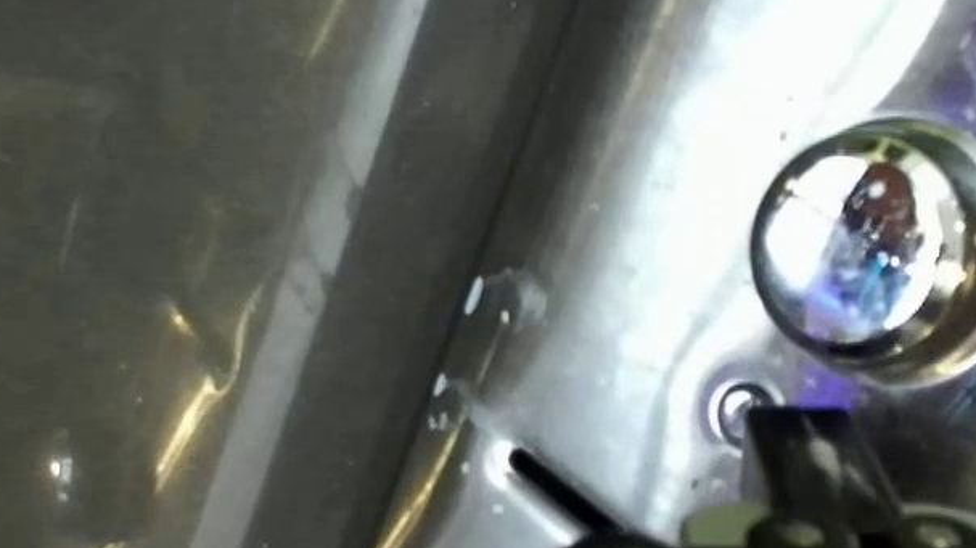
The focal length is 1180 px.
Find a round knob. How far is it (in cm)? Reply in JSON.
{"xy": [889, 265], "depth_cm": 16.7}
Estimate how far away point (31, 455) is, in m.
0.222
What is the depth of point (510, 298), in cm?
22.6
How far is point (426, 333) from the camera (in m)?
0.253
